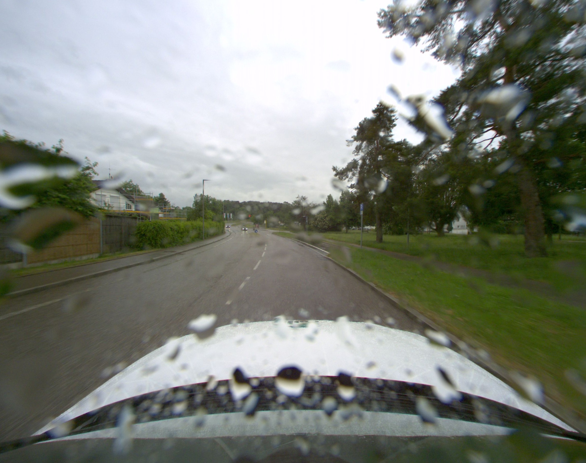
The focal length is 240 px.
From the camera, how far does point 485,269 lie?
29.1 ft

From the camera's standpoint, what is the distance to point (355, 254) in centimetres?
1256

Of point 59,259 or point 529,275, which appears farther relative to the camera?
point 59,259

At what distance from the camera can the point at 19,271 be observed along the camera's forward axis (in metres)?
8.44

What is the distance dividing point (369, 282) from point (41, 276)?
1028 cm

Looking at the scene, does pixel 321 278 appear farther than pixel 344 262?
No

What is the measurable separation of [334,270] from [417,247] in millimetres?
10787

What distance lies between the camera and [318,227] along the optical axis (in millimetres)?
50380

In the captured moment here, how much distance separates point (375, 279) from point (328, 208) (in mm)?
53642

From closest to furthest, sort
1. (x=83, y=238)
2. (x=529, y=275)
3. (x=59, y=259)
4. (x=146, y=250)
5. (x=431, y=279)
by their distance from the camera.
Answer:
(x=431, y=279), (x=529, y=275), (x=59, y=259), (x=83, y=238), (x=146, y=250)

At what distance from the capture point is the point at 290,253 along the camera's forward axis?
15.3 meters

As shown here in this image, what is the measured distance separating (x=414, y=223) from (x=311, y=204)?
137 feet

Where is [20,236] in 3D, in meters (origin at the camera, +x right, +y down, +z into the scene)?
(-10.58, 0.20, 9.55)

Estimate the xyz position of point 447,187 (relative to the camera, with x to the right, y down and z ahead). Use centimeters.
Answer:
(753, -213, 1163)

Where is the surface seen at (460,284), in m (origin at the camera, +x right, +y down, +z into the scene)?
(3.95, 1.24, 5.68)

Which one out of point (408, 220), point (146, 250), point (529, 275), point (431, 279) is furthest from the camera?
point (146, 250)

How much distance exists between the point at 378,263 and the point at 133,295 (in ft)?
26.3

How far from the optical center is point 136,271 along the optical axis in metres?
9.62

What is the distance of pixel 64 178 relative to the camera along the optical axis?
10404 millimetres

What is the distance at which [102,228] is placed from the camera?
14.9 m

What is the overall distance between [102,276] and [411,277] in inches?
415

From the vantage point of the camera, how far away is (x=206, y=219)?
44.7 metres

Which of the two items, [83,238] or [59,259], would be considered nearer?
[59,259]
